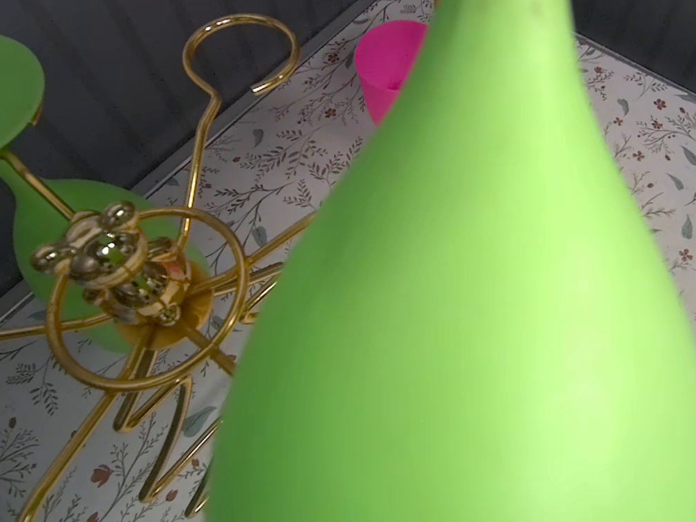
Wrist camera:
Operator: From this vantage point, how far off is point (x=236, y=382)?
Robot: 0.067 meters
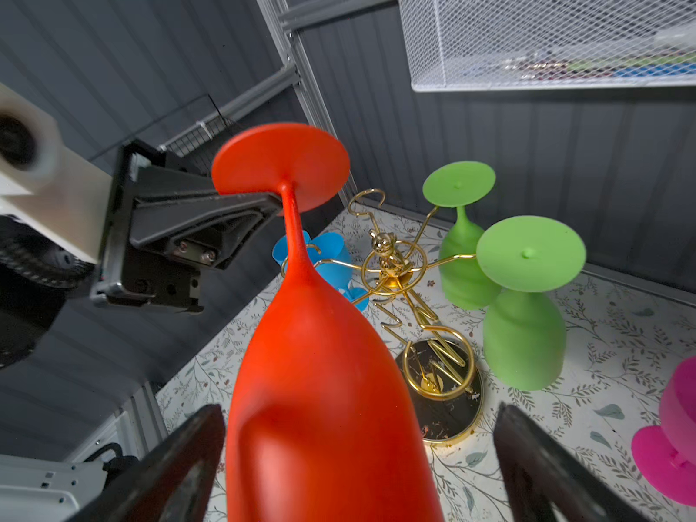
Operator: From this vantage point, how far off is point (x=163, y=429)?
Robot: 0.639 meters
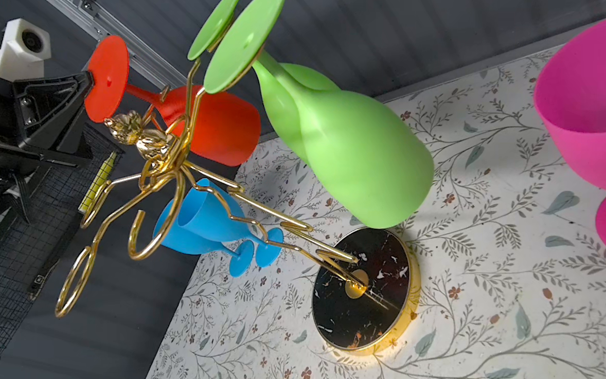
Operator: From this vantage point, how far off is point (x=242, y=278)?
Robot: 0.660 meters
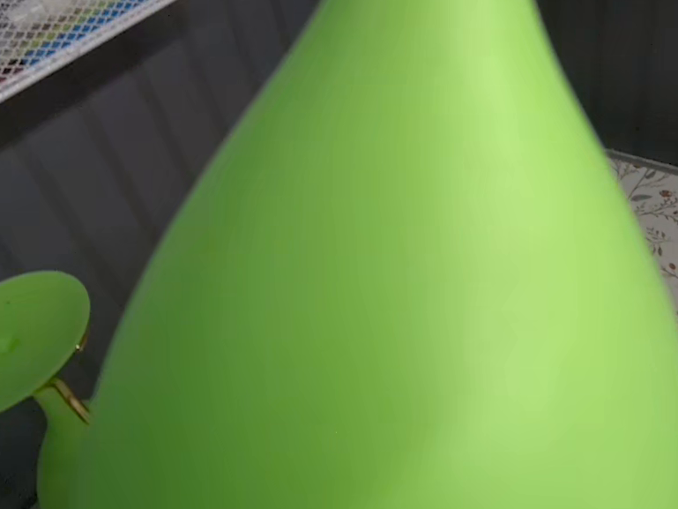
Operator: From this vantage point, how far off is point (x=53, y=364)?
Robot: 0.254 meters
